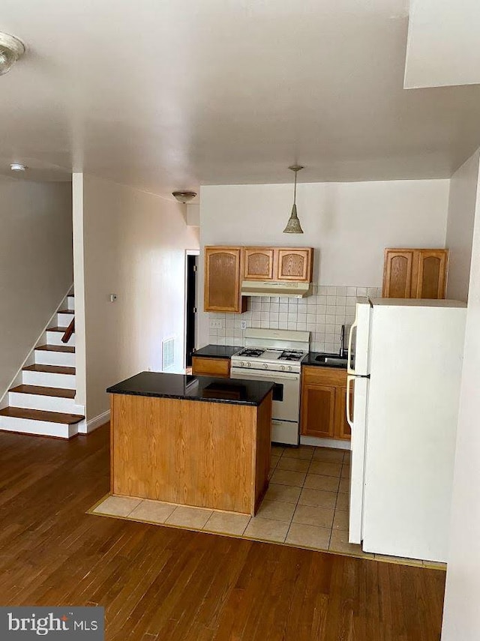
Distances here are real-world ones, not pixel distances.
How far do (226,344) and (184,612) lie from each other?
11.4ft

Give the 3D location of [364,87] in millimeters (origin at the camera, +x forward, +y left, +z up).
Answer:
(2463, -616, 1150)

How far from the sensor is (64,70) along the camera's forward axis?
2340 mm

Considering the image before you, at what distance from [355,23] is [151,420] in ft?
9.54

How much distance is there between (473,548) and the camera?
4.91ft

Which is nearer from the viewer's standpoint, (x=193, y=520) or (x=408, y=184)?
(x=193, y=520)

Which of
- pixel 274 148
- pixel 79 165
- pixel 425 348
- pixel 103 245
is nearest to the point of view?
pixel 425 348

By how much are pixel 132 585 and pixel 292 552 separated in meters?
1.03

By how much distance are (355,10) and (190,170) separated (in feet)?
10.6

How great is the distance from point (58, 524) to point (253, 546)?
1390mm

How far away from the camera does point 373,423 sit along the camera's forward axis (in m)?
3.21

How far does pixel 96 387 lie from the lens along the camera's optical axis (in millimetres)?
5496

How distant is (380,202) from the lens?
203 inches

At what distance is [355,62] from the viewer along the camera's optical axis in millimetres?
2174

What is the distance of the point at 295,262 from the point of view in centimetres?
520

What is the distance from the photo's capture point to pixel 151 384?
13.0ft

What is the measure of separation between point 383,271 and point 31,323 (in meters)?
4.10

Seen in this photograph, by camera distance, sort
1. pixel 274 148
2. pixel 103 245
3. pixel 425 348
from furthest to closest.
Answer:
pixel 103 245 > pixel 274 148 > pixel 425 348

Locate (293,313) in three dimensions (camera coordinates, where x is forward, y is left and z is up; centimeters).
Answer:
(559, -60, 8)

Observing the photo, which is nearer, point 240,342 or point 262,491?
point 262,491

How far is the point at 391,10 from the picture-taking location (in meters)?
1.72

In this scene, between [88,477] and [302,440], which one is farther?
[302,440]

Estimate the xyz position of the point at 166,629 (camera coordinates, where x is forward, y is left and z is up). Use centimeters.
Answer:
(251, 37, -156)
